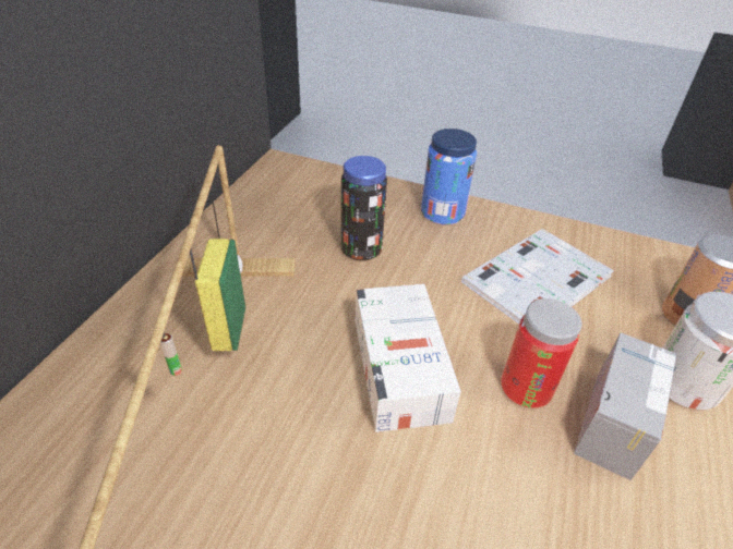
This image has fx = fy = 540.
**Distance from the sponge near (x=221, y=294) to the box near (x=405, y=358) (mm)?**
About 208 mm, straight-line.

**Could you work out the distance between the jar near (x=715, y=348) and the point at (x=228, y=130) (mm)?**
Somewhere around 756 mm.

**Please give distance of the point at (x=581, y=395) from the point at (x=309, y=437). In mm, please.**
I get 324 mm.

